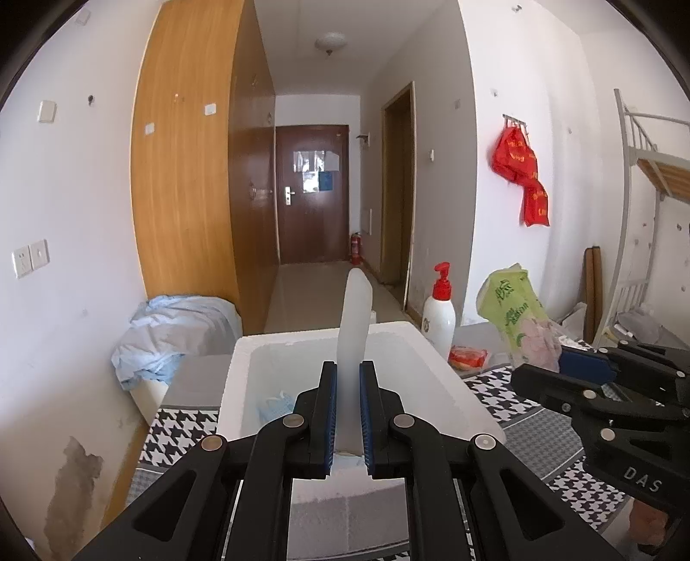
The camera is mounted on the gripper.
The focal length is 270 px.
estimated depth of point (390, 184): 2.5 m
depth order point (396, 141) vs point (519, 139) - farther: point (396, 141)
point (450, 160) depth value: 1.4 m
point (492, 121) camera range: 1.0 m
sensor-to-point (330, 118) distance: 3.1 m
